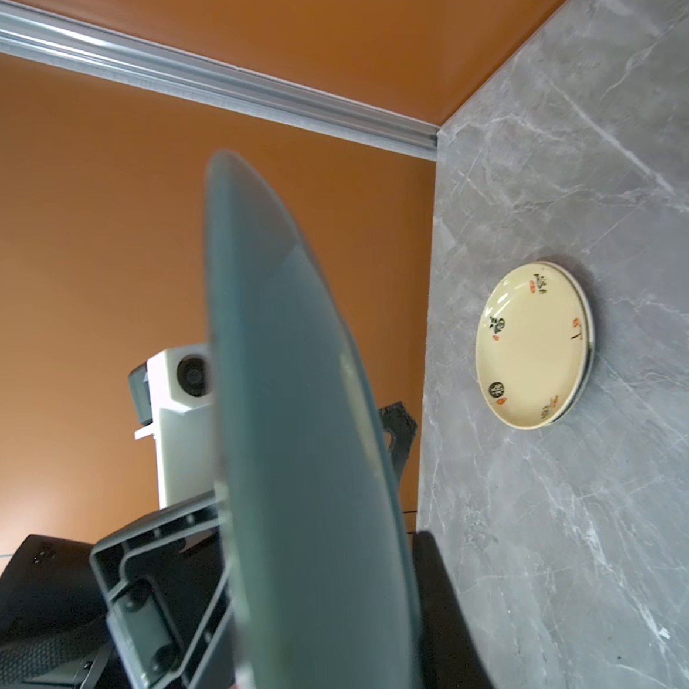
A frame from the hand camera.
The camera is 28.4 cm above the table.
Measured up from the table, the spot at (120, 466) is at 42.6 cm.
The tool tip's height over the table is 24.7 cm.
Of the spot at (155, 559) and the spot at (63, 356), the spot at (155, 559) is lower.
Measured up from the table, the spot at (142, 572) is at 31.1 cm.
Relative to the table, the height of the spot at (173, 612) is 29.9 cm.
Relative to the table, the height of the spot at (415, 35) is 10.4 cm.
